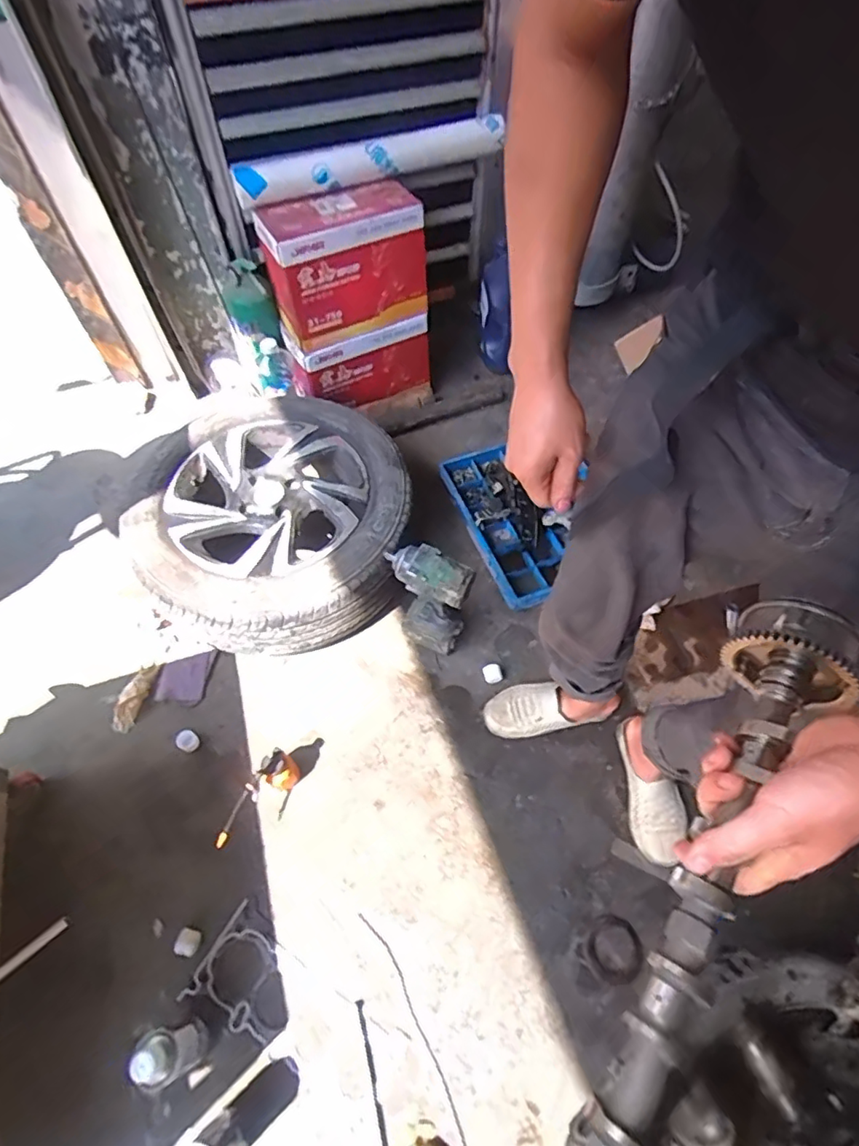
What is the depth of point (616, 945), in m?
0.94
